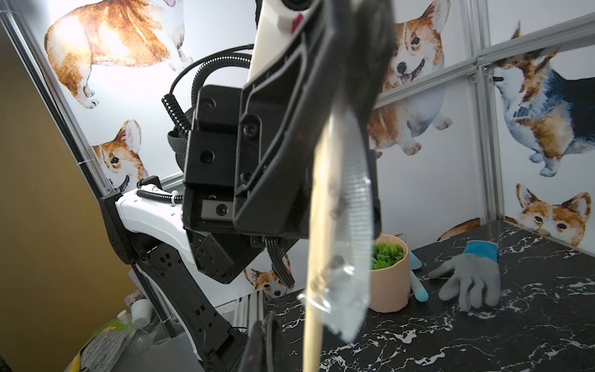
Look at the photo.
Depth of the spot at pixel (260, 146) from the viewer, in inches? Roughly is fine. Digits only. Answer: 4
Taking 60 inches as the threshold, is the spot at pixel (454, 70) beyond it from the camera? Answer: no
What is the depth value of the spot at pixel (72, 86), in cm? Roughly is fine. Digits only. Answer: 54
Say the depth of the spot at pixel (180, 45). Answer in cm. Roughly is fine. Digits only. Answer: 57
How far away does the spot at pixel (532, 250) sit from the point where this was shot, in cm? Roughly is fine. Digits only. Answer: 63
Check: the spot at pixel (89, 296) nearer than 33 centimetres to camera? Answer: no
